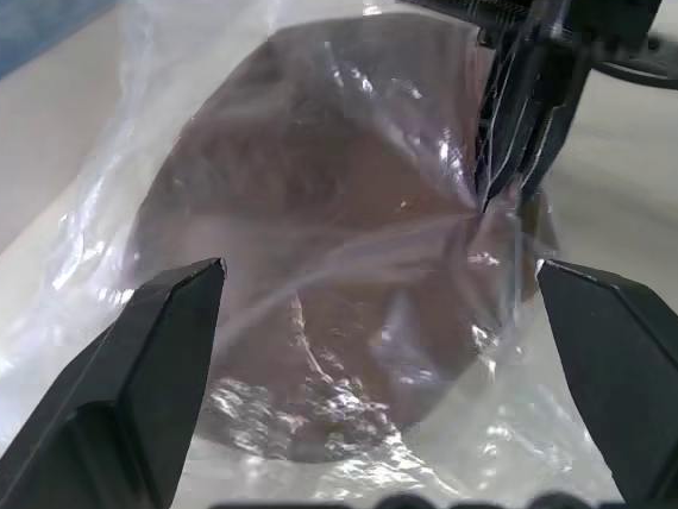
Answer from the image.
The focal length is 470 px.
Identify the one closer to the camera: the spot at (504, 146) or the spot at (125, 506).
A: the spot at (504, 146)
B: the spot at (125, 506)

B

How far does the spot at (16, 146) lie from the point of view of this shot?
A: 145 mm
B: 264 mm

B

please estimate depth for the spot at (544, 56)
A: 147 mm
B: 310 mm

A

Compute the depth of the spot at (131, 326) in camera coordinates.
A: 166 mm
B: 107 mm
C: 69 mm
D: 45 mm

C

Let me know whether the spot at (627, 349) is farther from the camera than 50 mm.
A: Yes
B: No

A

